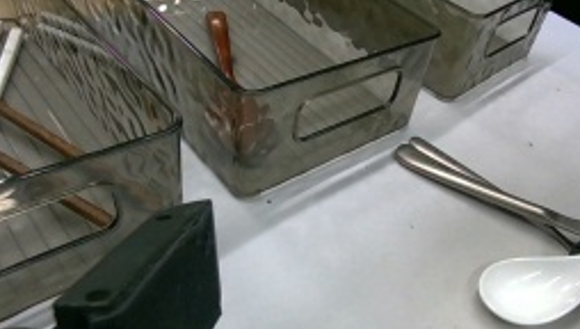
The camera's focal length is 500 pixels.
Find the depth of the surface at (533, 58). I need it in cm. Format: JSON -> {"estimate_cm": 46.9}
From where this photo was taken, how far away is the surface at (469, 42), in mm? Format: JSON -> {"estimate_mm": 359}
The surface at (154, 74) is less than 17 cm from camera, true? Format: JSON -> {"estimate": false}
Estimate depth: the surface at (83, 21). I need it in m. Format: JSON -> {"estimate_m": 0.278}
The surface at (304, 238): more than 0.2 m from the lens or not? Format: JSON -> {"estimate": true}
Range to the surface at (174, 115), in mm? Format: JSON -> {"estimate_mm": 227}
